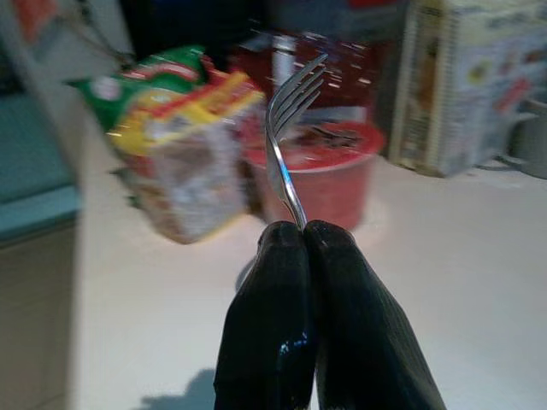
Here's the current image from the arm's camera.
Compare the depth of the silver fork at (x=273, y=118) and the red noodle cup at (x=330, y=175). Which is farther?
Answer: the red noodle cup
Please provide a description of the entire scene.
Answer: Two dark, glossy gripper fingers extend over a white table and grasp a metal fork with its tines pointing upward. Behind it, somewhat blurred, are a colorful snack-like bag, a red tub and other packages, with part of a grey object at the right edge. A tiled floor and a teal surface are visible to the left of the table.
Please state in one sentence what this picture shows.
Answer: The picture shows a black gripper over a white tabletop, with a fork at its tips and several packaged items in the background.
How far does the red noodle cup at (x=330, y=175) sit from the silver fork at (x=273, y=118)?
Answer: 6.9 in
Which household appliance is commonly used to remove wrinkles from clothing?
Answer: A clothes iron.
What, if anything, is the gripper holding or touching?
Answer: The gripper is holding a silver metal fork.
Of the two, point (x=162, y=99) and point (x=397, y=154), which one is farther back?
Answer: point (x=397, y=154)
